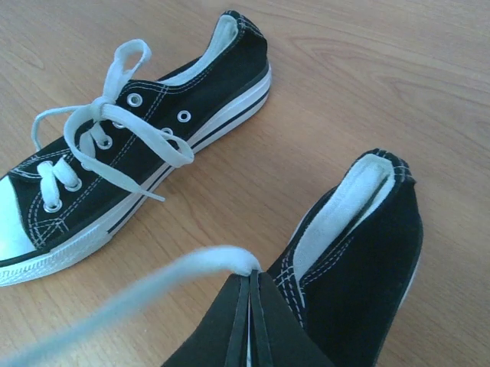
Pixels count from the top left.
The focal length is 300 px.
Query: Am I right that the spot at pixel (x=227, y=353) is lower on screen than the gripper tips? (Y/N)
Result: Y
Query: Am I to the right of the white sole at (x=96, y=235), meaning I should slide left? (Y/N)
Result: Y
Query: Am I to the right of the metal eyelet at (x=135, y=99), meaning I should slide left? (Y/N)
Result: Y
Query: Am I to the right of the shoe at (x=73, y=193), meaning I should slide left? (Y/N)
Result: Y
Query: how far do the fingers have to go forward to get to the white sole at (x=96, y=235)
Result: 8.6 cm
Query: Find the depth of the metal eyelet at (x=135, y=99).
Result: 20.2 cm
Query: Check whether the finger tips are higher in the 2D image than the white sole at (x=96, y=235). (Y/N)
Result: N
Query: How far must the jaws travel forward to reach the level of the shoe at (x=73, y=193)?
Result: 9.2 cm
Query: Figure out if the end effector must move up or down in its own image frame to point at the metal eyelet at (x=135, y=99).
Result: Up
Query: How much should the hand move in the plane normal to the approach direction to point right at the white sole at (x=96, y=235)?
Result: Left 9.9 cm and down 4.2 cm
